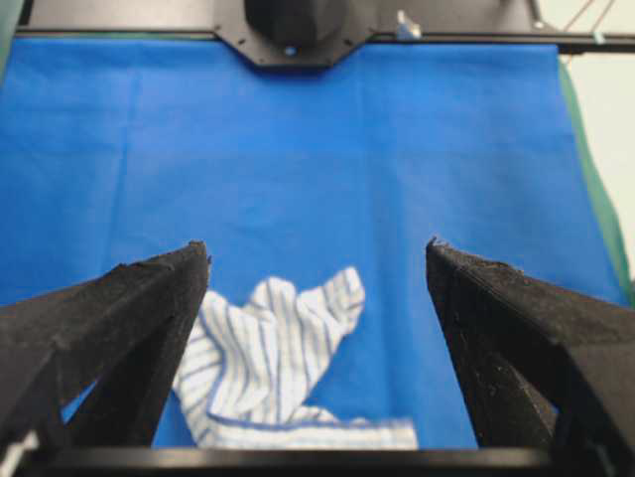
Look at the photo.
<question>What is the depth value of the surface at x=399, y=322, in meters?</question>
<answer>0.647 meters.</answer>
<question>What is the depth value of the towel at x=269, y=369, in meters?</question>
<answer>0.571 meters.</answer>
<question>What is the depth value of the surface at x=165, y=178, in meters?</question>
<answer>0.720 meters.</answer>
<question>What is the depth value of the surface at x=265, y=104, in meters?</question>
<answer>0.767 meters.</answer>
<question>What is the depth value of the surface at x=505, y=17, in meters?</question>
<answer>0.871 meters.</answer>
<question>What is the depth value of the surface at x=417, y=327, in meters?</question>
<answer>0.645 meters.</answer>
